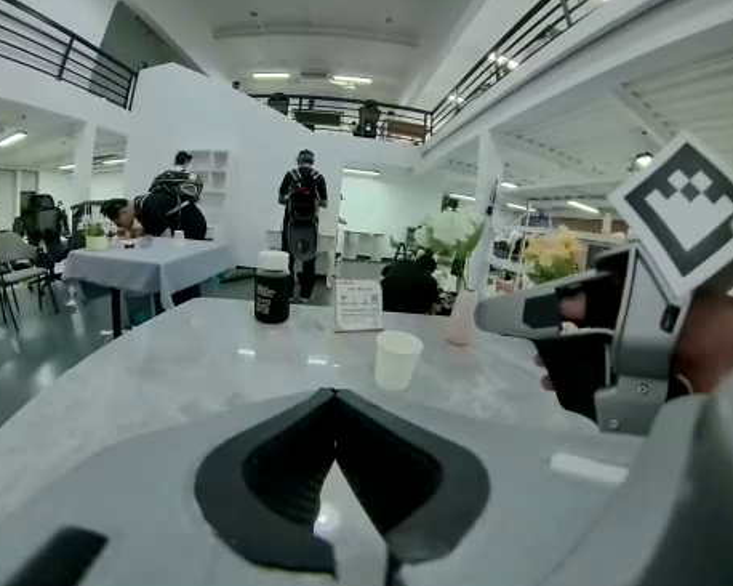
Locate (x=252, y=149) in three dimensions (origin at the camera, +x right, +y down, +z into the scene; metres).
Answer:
(-1.640, -2.096, 2.927)

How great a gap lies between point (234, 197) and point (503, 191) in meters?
3.634

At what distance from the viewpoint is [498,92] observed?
214.9 centimetres

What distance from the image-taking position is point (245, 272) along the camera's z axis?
10.880ft

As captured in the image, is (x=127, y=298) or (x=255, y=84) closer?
(x=127, y=298)

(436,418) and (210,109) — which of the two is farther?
(210,109)

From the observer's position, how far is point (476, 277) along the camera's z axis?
3106mm

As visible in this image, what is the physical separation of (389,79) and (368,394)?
7.153 m

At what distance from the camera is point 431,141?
427.6 cm

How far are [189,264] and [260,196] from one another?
100.78 inches

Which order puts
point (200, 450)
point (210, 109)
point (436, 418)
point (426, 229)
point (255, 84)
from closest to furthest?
1. point (200, 450)
2. point (436, 418)
3. point (426, 229)
4. point (210, 109)
5. point (255, 84)

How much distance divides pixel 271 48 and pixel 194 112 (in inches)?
131.22

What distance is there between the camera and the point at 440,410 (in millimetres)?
339

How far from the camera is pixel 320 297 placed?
116.53 inches

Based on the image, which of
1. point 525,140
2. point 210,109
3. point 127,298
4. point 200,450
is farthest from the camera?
point 525,140

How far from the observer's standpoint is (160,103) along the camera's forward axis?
230.1 cm

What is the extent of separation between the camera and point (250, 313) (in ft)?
1.810

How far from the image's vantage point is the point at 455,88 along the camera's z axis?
351.3 cm

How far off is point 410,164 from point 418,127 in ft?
2.975

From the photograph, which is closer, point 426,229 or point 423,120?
point 426,229

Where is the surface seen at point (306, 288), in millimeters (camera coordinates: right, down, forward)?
(-705, -43, 2791)

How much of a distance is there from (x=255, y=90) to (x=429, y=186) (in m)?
4.955

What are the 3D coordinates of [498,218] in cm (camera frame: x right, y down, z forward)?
(169.2, -90.9, 284.1)
